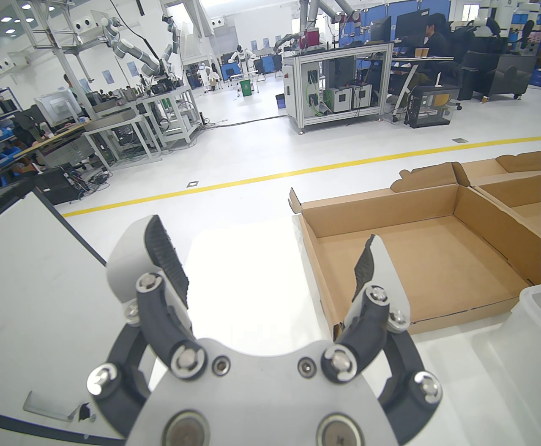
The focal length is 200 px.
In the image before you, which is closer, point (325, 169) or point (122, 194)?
point (325, 169)

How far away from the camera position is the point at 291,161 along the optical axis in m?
2.29

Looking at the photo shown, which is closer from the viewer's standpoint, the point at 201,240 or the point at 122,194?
the point at 201,240

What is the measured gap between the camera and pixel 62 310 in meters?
0.40

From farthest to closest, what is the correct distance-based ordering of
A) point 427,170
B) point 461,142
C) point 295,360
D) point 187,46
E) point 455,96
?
point 187,46 > point 455,96 > point 461,142 > point 427,170 > point 295,360

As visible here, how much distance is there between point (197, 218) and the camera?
178.2 centimetres

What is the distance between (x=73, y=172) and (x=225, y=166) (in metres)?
2.16

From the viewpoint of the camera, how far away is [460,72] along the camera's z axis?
89.46 inches

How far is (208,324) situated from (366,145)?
2567mm

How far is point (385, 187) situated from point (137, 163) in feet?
11.33

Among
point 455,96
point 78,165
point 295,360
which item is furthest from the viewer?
point 78,165

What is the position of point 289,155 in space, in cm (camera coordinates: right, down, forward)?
(31.0, -85.4, 243.5)

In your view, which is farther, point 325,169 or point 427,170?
point 325,169

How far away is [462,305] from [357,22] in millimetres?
3751

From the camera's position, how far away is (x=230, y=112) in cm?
460.1

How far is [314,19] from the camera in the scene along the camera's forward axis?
8.015ft

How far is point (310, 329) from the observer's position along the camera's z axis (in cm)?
29.0

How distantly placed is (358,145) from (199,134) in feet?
9.38

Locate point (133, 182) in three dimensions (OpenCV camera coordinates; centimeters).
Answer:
(-174.3, -58.7, 266.0)

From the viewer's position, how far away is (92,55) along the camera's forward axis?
3.84 meters

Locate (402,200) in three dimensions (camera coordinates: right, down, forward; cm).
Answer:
(26.7, -4.9, 38.3)

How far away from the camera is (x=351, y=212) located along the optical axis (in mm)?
392

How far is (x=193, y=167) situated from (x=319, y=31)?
2369 millimetres
